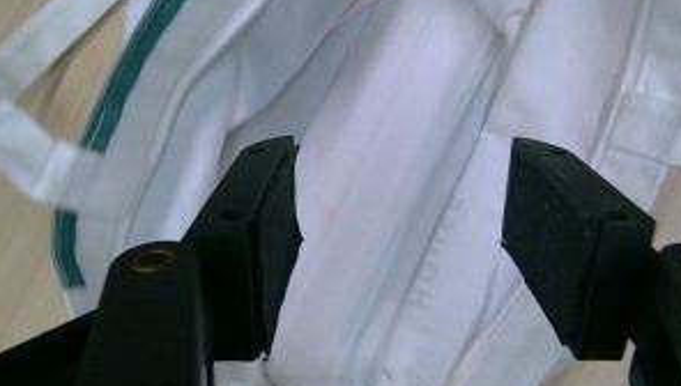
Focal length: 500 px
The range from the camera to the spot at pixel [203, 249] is 81 millimetres.
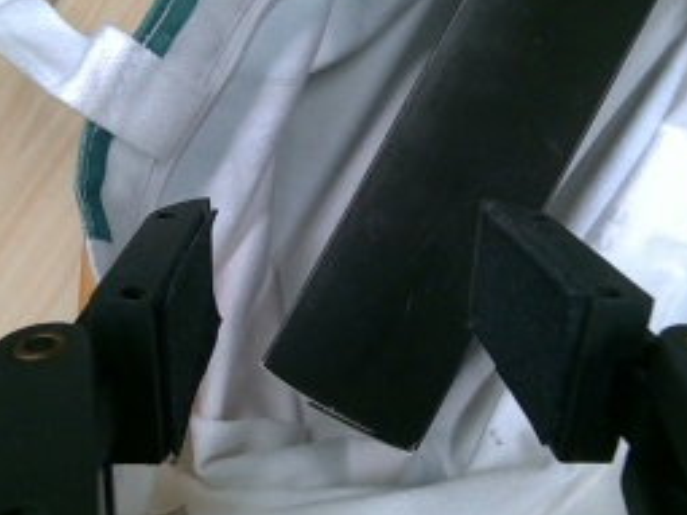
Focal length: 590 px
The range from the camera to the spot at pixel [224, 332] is 186 millimetres.
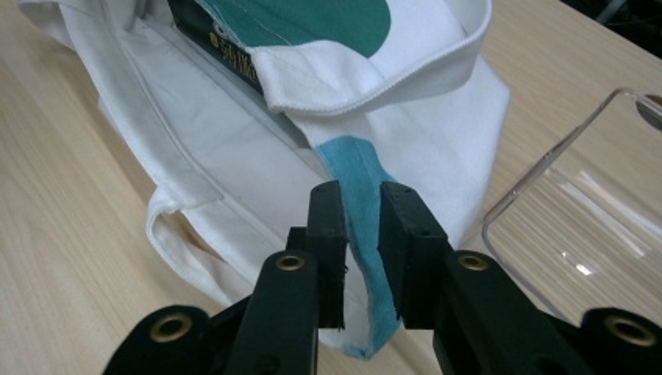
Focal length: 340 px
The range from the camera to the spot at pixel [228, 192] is 199 millimetres.
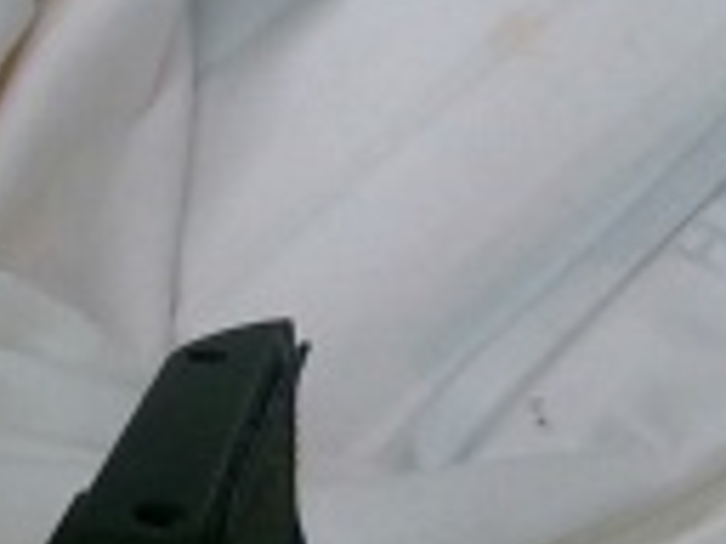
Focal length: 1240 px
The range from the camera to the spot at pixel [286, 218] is 221 millimetres.
